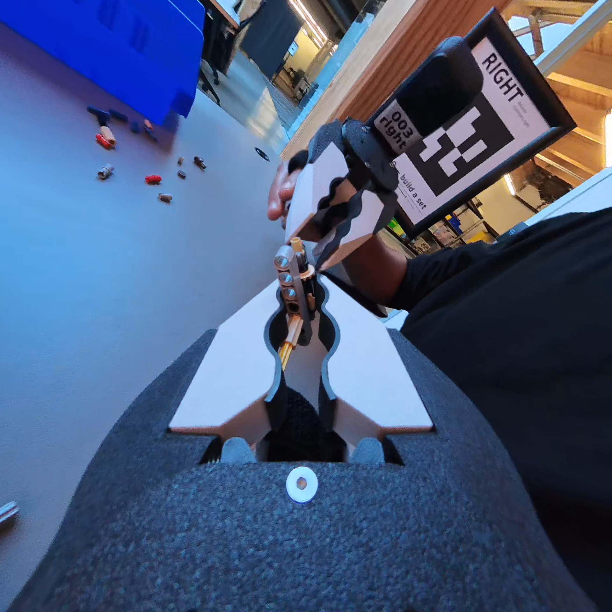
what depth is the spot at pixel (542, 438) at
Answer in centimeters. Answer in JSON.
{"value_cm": 21.9}
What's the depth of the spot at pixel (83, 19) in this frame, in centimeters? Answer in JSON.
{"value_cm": 22.0}
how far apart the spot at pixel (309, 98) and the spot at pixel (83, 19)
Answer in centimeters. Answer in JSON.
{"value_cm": 553.0}
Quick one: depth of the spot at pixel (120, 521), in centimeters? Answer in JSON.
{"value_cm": 4.5}
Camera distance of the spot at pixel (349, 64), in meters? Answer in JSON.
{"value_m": 0.677}
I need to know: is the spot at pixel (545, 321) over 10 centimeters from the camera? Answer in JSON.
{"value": true}
